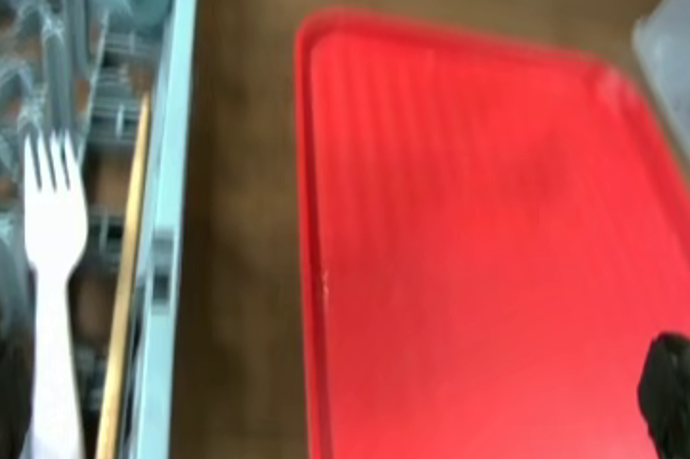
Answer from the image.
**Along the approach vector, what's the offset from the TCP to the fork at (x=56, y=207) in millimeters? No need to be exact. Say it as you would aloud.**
one hundred forty-seven millimetres

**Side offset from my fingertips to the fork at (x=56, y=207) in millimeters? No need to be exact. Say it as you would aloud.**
one hundred fourteen millimetres to the left

